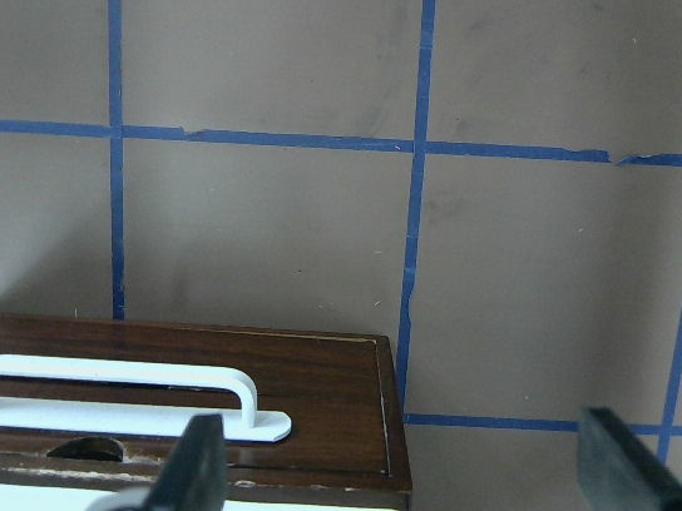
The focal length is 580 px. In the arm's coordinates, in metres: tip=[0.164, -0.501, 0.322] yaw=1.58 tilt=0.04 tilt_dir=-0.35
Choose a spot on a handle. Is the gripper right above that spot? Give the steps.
Handle: pixel (114, 370)
Where the gripper would land: (374, 231)
Error right in the picture ~ -0.151 m
Error up in the picture ~ -0.051 m
Picture right, in the arm's axes = (cos(yaw), sin(yaw)) = (cos(1.58), sin(1.58)) = (-0.009, 1.000)
Picture up, in the arm's axes = (-sin(yaw), cos(yaw)) = (-1.000, -0.009)
Move = error right * picture right + error up * picture up = -0.151 * (-0.009, 1.000) + (-0.051) * (-1.000, -0.009) = (0.052, -0.151) m
Target = tip + move = (0.164, -0.501) + (0.052, -0.151) = (0.216, -0.652) m
Length of the move = sqrt(0.052**2 + (-0.151)**2) = 0.160 m
Lined up (within 0.02 m)? 0.160 >= 0.02, so no
